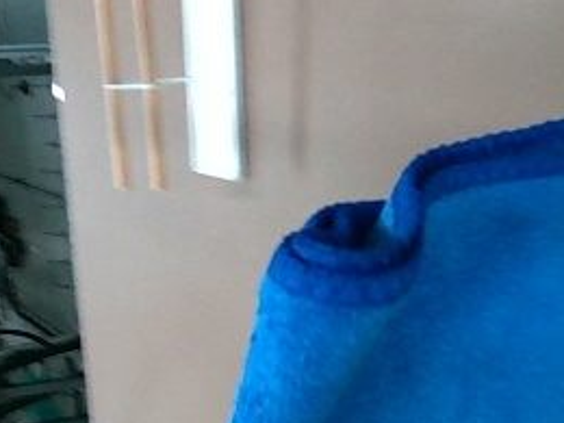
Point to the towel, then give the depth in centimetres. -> [521, 359], 16.5 cm
